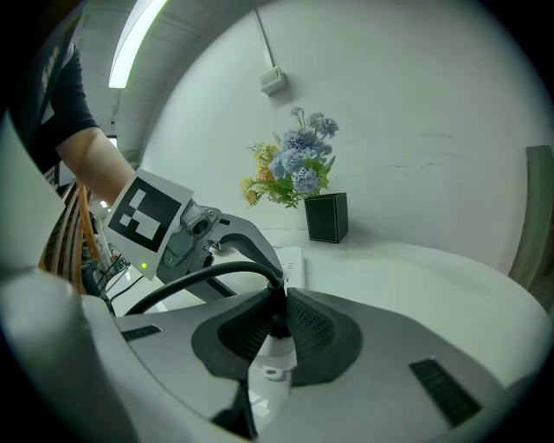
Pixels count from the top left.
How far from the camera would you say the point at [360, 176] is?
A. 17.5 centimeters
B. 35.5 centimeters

B.

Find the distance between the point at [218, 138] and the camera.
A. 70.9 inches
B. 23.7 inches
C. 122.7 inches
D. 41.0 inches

B.

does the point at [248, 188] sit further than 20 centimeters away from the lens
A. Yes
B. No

A.

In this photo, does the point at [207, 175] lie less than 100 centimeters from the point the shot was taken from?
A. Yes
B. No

A.

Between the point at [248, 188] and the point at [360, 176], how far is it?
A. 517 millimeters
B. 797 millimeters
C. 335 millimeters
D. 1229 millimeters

C.

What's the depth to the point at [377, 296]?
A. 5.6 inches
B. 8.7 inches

A.

